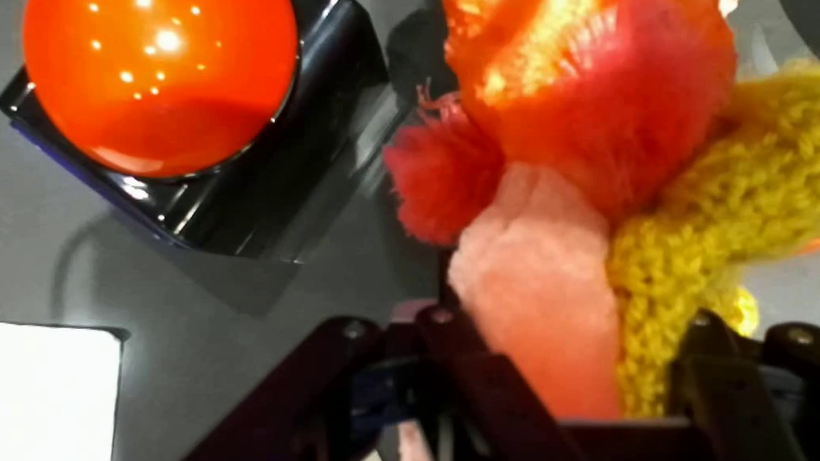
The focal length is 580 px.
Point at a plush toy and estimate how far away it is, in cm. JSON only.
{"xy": [539, 287], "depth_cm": 13.0}
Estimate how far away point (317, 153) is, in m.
0.254
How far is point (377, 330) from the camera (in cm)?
12.3
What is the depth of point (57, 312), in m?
0.284
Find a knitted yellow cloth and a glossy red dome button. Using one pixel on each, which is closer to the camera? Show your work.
Knitted yellow cloth: at (750, 166), depth: about 12.4 cm
Glossy red dome button: at (161, 56), depth: about 17.9 cm
Comparison: 12.4 < 17.9
Answer: knitted yellow cloth
